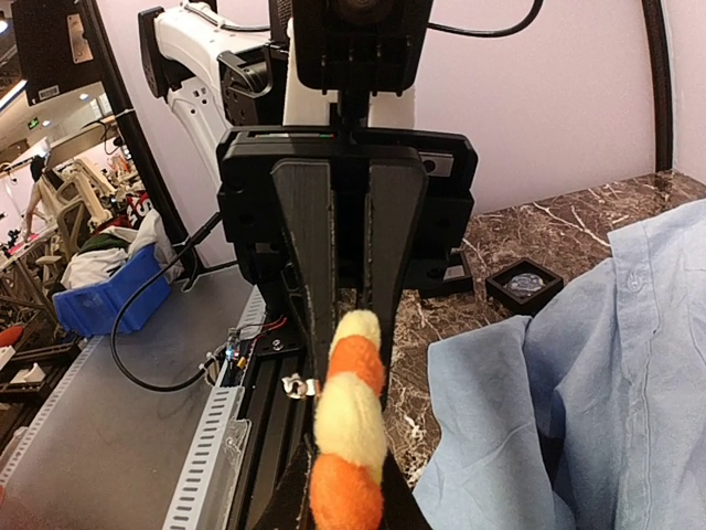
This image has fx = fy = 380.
Check the photo: how much farther is the point at (x=168, y=483) than the point at (x=357, y=114)? Report lengths in centimeters. Answer: 17.3 cm
What is the true 3D distance from the point at (x=394, y=475) to the point at (x=276, y=437)? Report lengths in centimeters. Answer: 30.7 cm
How far away from the viewer does the point at (x=72, y=228) sit? Report lengths in centimeters. Answer: 217.4 cm
Compare the point at (x=467, y=49) with the point at (x=276, y=437): which one is closer to the camera? Answer: the point at (x=276, y=437)
